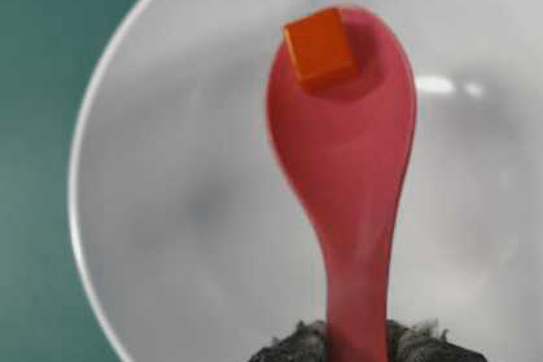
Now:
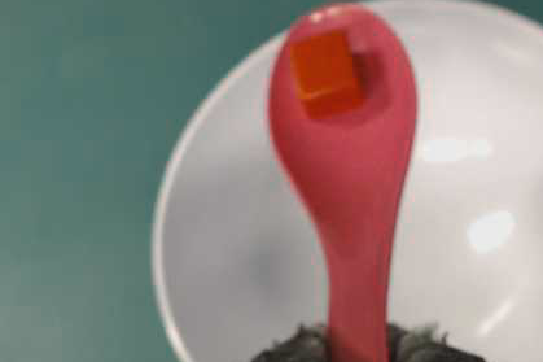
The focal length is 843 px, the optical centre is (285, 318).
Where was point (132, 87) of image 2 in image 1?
out of view
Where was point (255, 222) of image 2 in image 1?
[193, 153]
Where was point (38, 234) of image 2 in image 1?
out of view
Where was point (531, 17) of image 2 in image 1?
out of view
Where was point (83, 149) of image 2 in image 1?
out of view
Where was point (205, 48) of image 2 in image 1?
out of view
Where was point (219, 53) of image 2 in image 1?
out of view
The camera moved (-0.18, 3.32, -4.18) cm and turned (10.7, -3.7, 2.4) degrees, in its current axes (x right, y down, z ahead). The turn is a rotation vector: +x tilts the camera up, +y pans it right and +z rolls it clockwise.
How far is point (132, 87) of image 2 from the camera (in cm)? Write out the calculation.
Match in image 1: out of view, so can't triangulate
Estimated depth ≈ 36.5 cm
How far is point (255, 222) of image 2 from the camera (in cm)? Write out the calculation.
Match in image 1: (193, 153)
Lens distortion: small
Without the rotation = (193, 153) rotated by (-10.7, 3.7, -2.4) degrees = (246, 316)
Parallax in y = 316 − 222 = 94 px
Pixels from centre = 316 − 318 = -2 px
Depth = (focal length × move down − pixels from centre × move ahead) / parallax = (843 × 3.32 − (-2) × (-4.18)) / 94 = (2798.76 − 8.36) / 94 = 2790.4 / 94 = 29.7 cm
